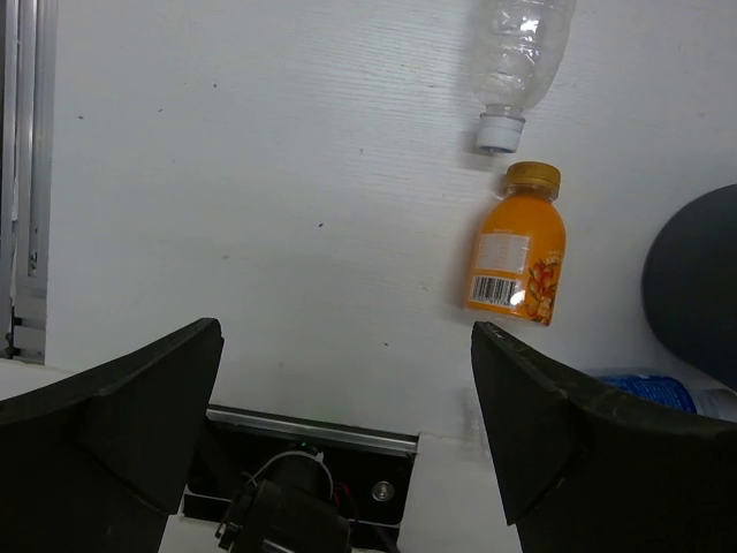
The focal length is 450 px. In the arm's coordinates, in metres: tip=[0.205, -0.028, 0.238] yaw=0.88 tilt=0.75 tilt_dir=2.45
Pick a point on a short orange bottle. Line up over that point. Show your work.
Short orange bottle: at (521, 244)
Where the gripper would land: (354, 262)
Error right in the picture ≈ 0.115 m
Error up in the picture ≈ 0.019 m
Picture right, in the arm's axes = (cos(yaw), sin(yaw)) = (cos(0.88), sin(0.88)) = (0.637, 0.771)
Picture up, in the arm's axes = (-sin(yaw), cos(yaw)) = (-0.771, 0.637)
Move = error right × picture right + error up × picture up = 0.115 × (0.637, 0.771) + 0.019 × (-0.771, 0.637) = (0.059, 0.101) m
Target = tip + move = (0.205, -0.028) + (0.059, 0.101) = (0.264, 0.073) m
Length of the move = √(0.059² + 0.101²) = 0.117 m
Lined up to begin with (within 0.02 m)? 0.117 ≥ 0.02, so no
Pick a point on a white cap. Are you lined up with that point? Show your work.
White cap: at (500, 131)
Where the gripper would land: (354, 262)
Error right in the picture ≈ 0.103 m
Error up in the picture ≈ 0.097 m
Picture right, in the arm's axes = (cos(yaw), sin(yaw)) = (cos(0.88), sin(0.88)) = (0.637, 0.771)
Picture up, in the arm's axes = (-sin(yaw), cos(yaw)) = (-0.771, 0.637)
Move = error right × picture right + error up × picture up = 0.103 × (0.637, 0.771) + 0.097 × (-0.771, 0.637) = (-0.009, 0.141) m
Target = tip + move = (0.205, -0.028) + (-0.009, 0.141) = (0.196, 0.113) m
Length of the move = √((-0.009)² + 0.141²) = 0.141 m
Lined up (within 0.02 m)? 0.141 ≥ 0.02, so no
